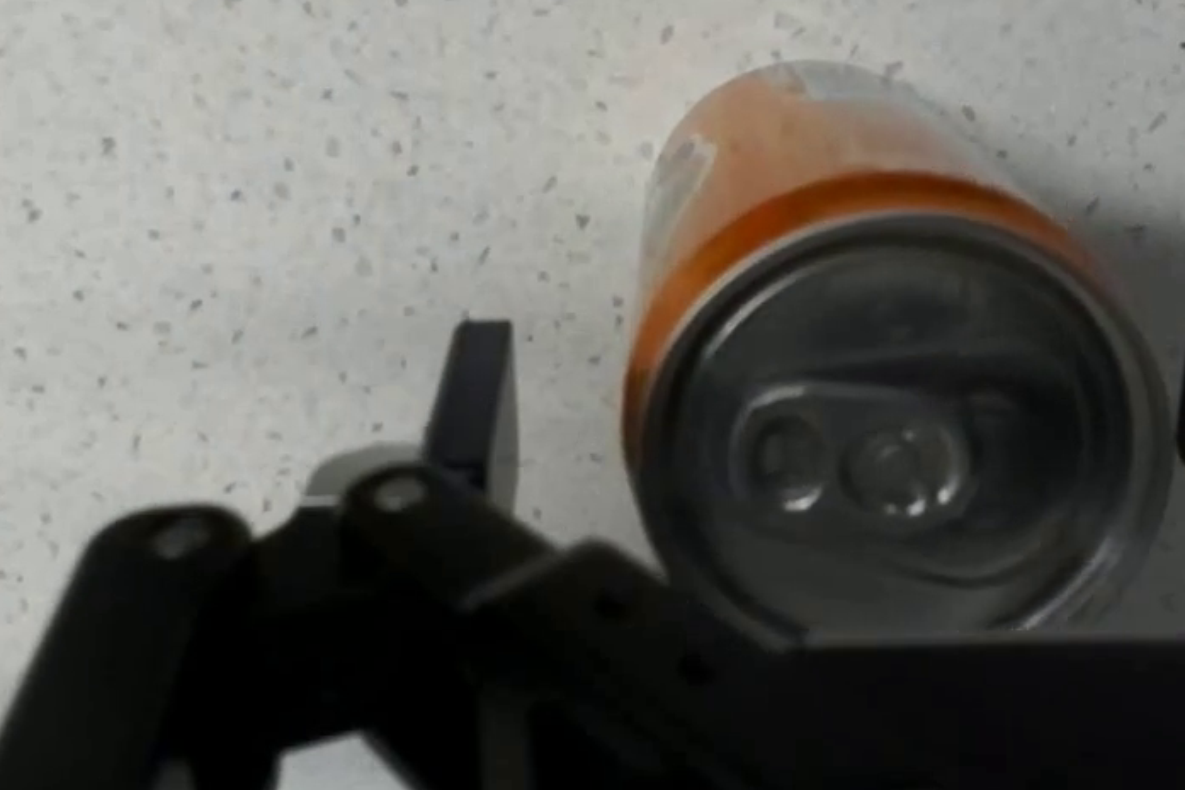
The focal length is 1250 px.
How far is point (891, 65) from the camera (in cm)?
22.0
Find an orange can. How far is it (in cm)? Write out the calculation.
Location: (896, 428)
Edges: (631, 352), (1148, 352)
Apparent span = 1148 - 631 = 517 px
Real span ≈ 5.2 cm
Depth = focal length × real span / apparent span = 1250 × 5.2 / 517 = 12.6 cm
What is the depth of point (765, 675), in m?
0.085
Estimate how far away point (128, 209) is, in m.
0.233
